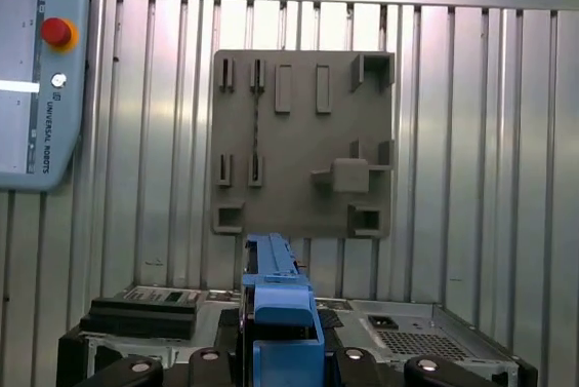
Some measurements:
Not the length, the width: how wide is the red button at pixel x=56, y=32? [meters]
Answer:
Around 0.030 meters.
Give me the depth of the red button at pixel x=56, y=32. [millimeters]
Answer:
Around 431 millimeters.
